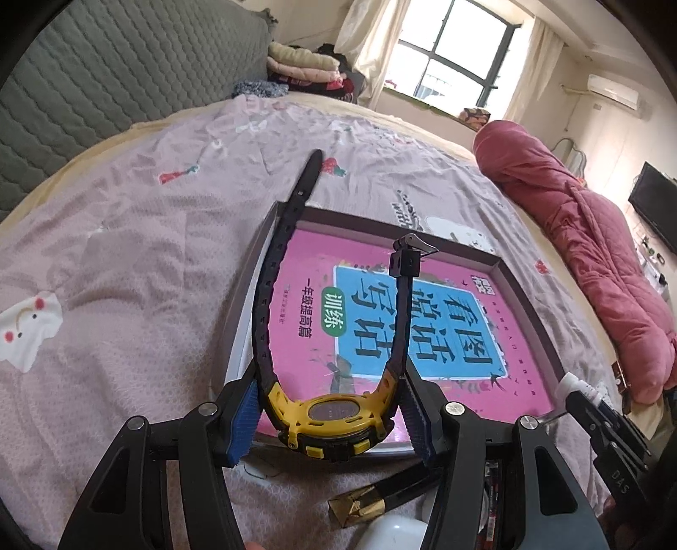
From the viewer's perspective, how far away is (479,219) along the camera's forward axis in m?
0.478

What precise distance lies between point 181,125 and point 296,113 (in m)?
0.389

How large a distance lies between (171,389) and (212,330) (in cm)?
5.3

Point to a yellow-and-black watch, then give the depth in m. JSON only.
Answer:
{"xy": [334, 417], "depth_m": 0.101}

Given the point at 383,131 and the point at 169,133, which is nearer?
the point at 169,133

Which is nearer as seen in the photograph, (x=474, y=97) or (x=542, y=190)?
(x=542, y=190)

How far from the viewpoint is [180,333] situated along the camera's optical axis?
0.159 metres

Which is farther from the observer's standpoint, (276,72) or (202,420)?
(276,72)

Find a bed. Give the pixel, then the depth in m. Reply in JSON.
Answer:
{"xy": [127, 262], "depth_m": 0.169}

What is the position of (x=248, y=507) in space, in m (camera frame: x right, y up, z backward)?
(-0.045, -0.114, -0.096)

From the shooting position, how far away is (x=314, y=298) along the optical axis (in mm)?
214

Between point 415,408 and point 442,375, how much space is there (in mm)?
123

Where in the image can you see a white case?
[393, 535]

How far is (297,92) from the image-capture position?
51.89 inches

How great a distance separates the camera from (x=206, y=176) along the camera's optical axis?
303 millimetres

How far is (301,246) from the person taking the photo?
0.257 metres

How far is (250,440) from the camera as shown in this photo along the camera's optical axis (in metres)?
0.081

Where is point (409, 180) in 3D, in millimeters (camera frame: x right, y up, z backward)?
(159, 231, -500)

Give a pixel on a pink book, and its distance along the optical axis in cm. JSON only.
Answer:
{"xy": [381, 330], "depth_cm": 20.6}

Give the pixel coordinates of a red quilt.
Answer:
[592,254]

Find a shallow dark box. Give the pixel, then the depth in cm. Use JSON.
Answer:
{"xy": [529, 305], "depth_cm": 24.9}

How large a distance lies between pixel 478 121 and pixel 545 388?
310.7 cm

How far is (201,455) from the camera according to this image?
5.3 cm
